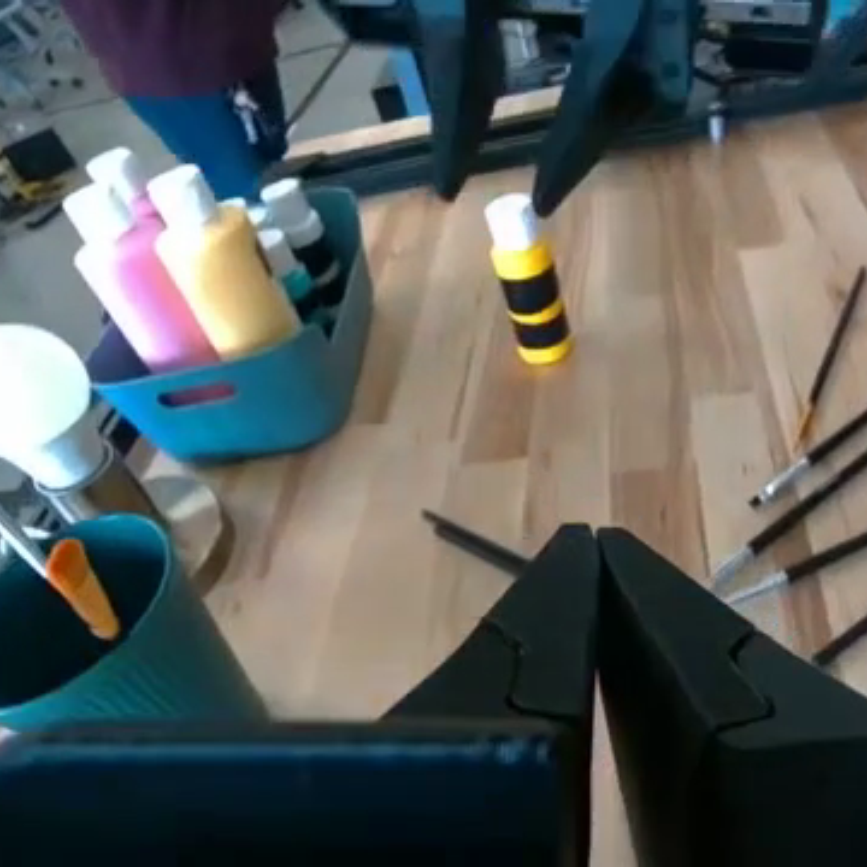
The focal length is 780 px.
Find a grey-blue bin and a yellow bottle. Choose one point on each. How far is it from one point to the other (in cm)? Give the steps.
Grey-blue bin: pixel (285, 386), depth ≈ 43.3 cm
Yellow bottle: pixel (210, 249), depth ≈ 39.3 cm
Gap across the image ≈ 7.2 cm
Depth gap = 43.3 - 39.3 = 4.0 cm
Distance = sqrt(gap across the image^2 + depth gap^2) = sqrt(7.2^2 + 4.0^2) = 8.2 cm
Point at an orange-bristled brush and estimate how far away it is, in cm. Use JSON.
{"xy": [71, 574], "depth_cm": 20.0}
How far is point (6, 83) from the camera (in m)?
4.522
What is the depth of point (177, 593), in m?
0.268
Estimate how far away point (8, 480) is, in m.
2.082
